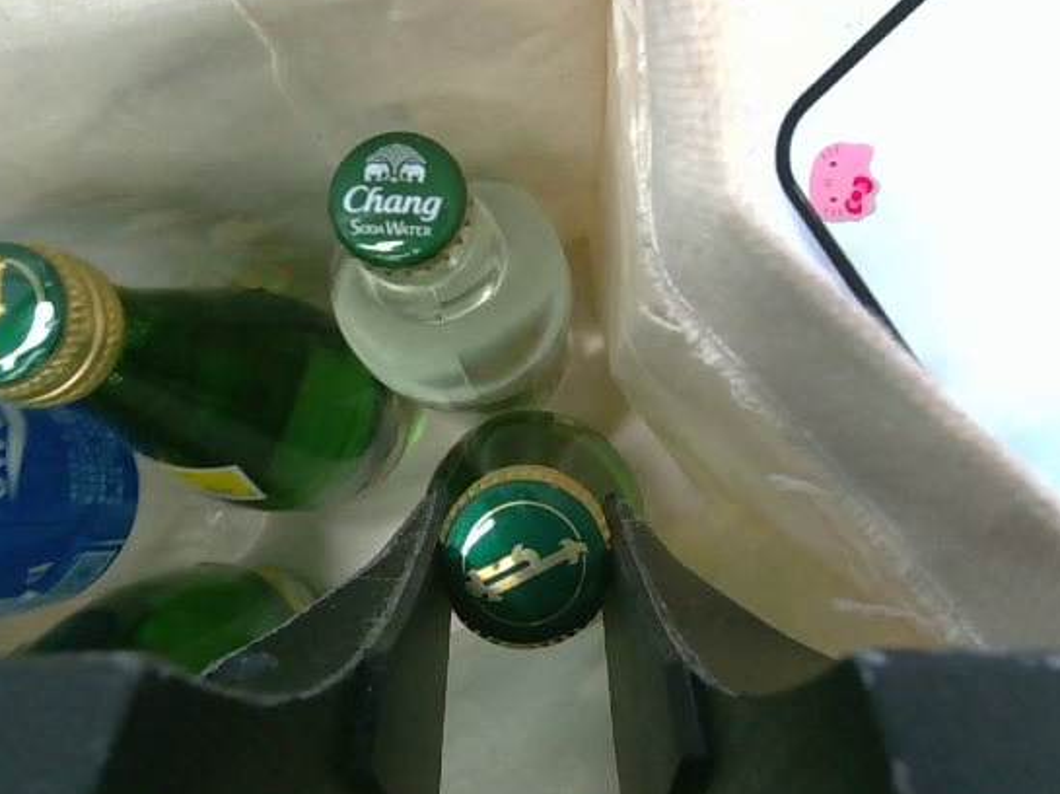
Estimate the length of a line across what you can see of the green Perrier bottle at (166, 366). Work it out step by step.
Physical span: about 4.0 cm
Edge pixels: (145, 453), (185, 291)
Span in the image = sqrt((185 - 145)^2 + (453 - 291)^2) = 167 px
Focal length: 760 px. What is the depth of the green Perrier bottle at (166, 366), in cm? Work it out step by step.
Distance = focal length * physical span / span in the image = 760 * 4.0 / 167 = 18.2 cm
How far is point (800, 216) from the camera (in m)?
0.288
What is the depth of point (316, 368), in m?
0.213
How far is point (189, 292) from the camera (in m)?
0.187
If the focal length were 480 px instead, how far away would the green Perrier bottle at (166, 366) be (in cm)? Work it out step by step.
Distance = focal length * physical span / span in the image = 480 * 4.0 / 167 = 11.5 cm
